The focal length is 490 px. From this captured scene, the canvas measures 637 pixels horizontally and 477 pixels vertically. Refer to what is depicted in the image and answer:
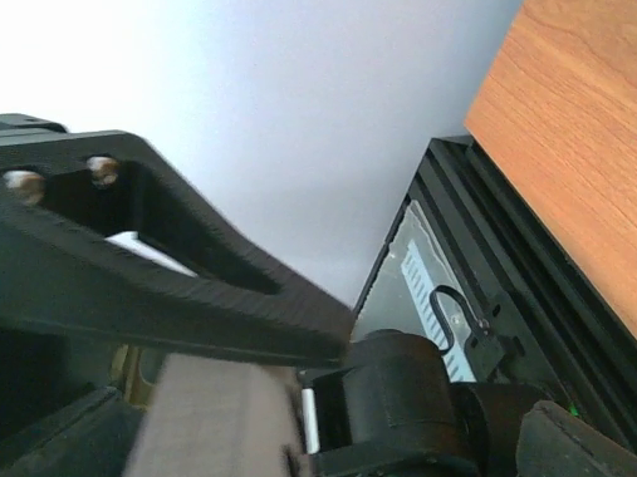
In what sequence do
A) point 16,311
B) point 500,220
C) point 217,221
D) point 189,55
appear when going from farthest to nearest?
point 189,55
point 500,220
point 217,221
point 16,311

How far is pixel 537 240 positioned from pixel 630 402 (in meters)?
0.13

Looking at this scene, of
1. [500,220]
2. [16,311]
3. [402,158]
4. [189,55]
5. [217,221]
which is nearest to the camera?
[16,311]

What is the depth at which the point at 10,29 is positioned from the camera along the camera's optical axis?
39.7 centimetres

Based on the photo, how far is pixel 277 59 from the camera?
44.2 cm

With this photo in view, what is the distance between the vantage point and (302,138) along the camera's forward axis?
497 mm

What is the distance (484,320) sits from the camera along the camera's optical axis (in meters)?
0.37

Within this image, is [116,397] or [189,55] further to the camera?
[189,55]

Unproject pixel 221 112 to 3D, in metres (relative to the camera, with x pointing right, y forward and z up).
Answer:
(-0.091, 0.467, 0.119)

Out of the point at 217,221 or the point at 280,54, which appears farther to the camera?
the point at 280,54

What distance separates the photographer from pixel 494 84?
1.323 feet

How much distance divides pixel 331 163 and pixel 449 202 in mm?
132

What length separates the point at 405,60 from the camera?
0.46 meters

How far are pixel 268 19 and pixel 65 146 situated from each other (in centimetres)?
35.9

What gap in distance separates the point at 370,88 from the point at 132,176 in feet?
1.28

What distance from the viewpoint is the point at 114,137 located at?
0.378 feet

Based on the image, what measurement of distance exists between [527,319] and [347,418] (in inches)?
6.22

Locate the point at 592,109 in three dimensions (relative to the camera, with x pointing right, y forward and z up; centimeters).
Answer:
(16.8, 30.0, 7.9)

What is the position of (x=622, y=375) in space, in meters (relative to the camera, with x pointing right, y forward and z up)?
(0.174, 0.276, -0.079)

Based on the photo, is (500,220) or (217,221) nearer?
(217,221)

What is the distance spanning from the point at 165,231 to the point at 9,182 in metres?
0.04

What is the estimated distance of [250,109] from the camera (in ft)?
1.54

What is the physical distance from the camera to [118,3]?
39.6cm
